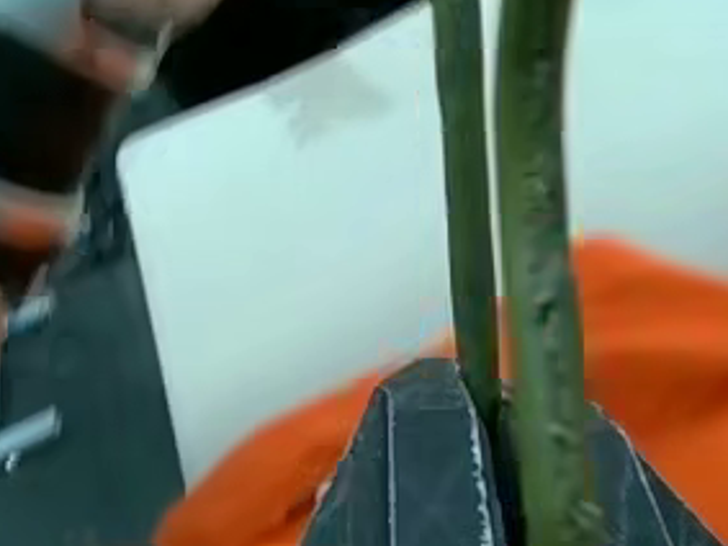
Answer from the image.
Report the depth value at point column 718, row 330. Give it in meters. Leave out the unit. 0.32
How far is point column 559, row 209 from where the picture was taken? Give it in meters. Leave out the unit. 0.06
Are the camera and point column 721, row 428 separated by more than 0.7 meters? No.
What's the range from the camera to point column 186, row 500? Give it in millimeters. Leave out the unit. 350
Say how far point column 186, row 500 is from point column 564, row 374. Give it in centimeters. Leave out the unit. 30
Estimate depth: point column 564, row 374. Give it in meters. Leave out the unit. 0.06
